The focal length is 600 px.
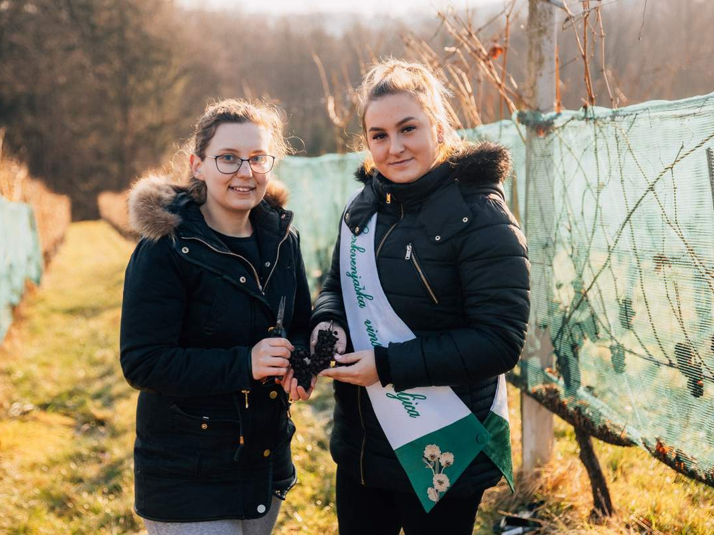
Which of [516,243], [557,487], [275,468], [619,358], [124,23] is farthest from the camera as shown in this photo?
[124,23]

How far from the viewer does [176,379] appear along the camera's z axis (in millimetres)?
1867

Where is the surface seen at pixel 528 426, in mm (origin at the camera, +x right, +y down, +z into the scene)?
(962, 893, 3418)

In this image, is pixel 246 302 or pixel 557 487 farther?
pixel 557 487

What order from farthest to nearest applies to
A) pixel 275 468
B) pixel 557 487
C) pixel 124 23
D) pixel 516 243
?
pixel 124 23 → pixel 557 487 → pixel 275 468 → pixel 516 243

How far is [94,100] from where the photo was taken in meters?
30.4

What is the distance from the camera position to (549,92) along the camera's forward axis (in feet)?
10.5

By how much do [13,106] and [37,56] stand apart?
288 centimetres

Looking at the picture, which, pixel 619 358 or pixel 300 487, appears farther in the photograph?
pixel 300 487

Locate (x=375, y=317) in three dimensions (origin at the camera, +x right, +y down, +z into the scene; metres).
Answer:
(0.06, 0.17, 2.07)

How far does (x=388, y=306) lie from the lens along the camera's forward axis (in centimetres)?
203

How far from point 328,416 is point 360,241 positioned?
308 cm

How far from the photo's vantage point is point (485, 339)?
1.81 meters

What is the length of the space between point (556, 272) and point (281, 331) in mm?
1538

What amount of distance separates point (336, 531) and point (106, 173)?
31.4 metres

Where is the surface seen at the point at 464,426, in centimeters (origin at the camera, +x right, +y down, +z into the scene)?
(35, 52, 198)

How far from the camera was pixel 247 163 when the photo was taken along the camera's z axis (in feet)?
6.80

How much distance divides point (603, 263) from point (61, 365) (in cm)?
601

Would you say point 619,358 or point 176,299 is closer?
point 176,299

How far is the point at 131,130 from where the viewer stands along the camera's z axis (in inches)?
1209

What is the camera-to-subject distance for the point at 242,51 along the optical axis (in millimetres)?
37774

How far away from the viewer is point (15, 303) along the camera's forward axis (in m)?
7.86

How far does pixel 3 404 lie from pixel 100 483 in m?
1.95
